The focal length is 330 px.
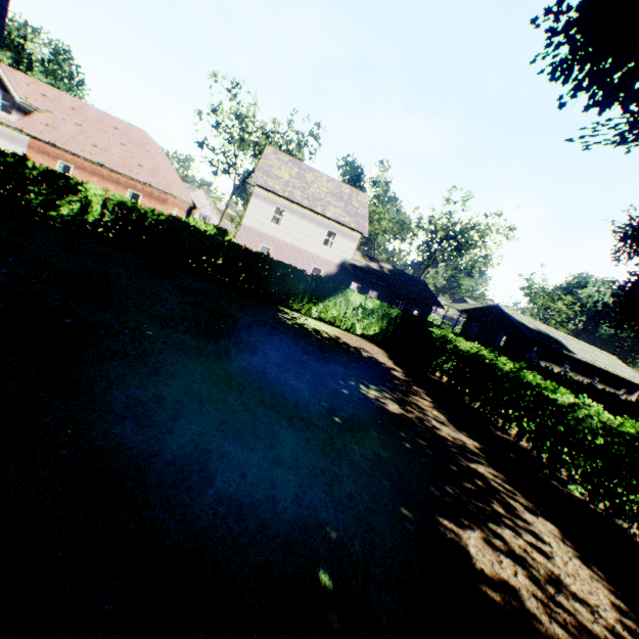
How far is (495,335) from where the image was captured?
40.1 meters

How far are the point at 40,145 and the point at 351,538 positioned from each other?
109 ft

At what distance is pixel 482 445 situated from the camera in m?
9.14

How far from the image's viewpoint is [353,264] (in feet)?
102

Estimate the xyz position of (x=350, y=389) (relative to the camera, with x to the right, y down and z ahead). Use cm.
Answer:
(87, 197, 924)

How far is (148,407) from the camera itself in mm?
4821

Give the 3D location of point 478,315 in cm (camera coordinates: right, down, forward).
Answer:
(2134, -54, 4389)

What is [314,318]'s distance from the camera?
18.3 m

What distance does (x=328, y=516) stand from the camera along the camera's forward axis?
4.16m

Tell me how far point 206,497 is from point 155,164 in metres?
30.9

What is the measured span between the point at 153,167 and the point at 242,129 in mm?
15953

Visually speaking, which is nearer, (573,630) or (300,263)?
(573,630)

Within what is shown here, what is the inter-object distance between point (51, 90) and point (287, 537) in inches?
1529

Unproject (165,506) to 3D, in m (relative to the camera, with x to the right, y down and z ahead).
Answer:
(-1.60, 1.94, 3.37)

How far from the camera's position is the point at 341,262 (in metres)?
30.6

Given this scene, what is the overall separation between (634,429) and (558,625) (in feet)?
17.1

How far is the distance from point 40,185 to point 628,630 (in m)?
21.0

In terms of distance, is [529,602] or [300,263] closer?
[529,602]

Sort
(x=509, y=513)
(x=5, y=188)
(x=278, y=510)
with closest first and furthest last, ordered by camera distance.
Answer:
(x=278, y=510)
(x=509, y=513)
(x=5, y=188)

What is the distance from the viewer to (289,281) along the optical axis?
55.5 ft

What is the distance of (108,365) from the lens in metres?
5.47

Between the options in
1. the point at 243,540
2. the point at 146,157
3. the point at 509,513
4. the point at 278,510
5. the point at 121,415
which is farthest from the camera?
the point at 146,157

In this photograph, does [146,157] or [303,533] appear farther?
[146,157]
